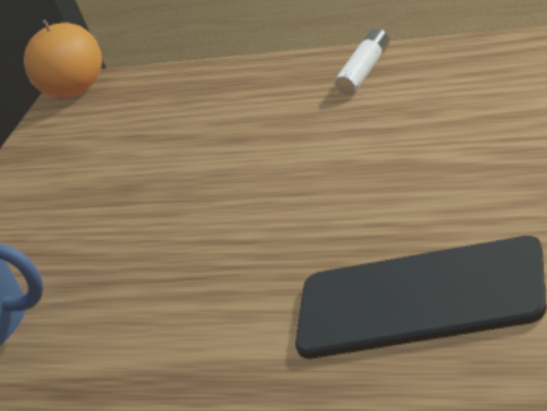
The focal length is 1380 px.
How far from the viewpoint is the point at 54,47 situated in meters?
1.138

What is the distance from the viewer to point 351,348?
811mm

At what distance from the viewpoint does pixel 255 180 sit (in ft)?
3.246

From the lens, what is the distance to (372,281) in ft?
2.779

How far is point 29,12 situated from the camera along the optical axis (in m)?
2.345

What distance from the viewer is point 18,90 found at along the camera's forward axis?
247.2 centimetres

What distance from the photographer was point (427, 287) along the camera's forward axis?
826 millimetres
